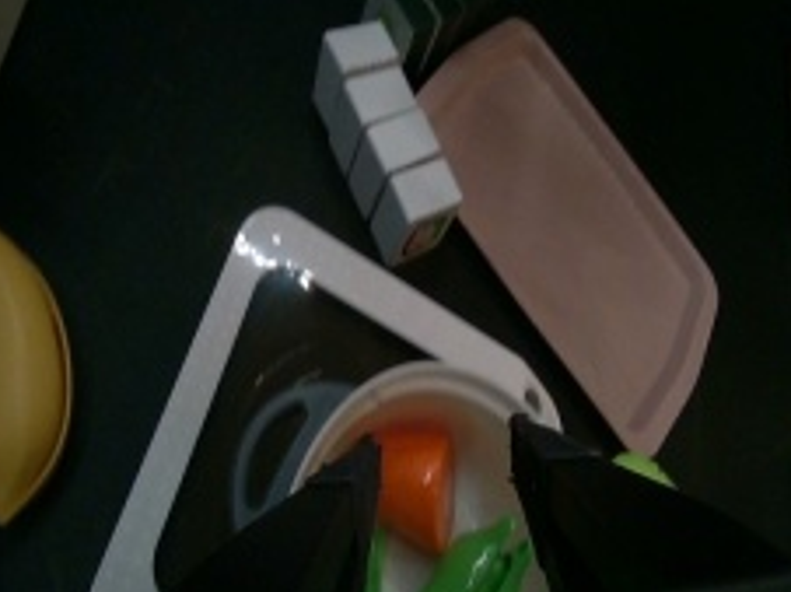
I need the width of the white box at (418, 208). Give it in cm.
roughly 4.5 centimetres

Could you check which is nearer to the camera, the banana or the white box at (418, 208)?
the banana

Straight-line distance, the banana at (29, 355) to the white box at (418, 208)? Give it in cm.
roughly 15.9 centimetres

